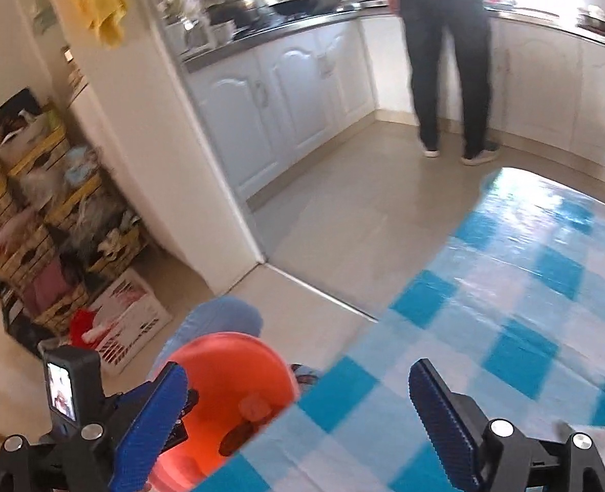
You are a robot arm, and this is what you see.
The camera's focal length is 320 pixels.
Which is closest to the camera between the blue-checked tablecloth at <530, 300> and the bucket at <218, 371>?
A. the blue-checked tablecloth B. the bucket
A.
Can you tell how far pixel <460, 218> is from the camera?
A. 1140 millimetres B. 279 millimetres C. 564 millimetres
A.
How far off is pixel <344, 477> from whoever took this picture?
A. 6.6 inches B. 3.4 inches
A.
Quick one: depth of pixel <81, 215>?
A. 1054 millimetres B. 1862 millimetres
A.
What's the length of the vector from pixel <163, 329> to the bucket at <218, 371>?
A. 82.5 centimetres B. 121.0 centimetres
A.
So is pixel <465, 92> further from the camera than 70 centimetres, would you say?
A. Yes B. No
A.
